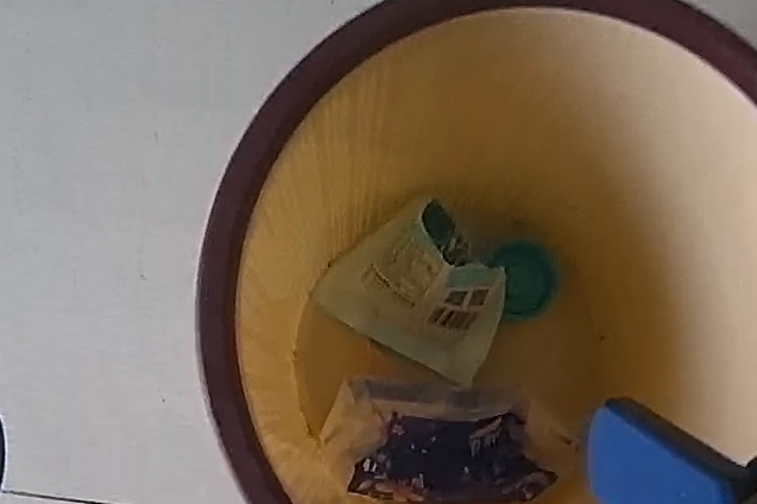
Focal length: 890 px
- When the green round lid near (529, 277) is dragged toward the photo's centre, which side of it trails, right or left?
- right
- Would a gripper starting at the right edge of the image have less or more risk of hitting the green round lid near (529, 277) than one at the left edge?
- more
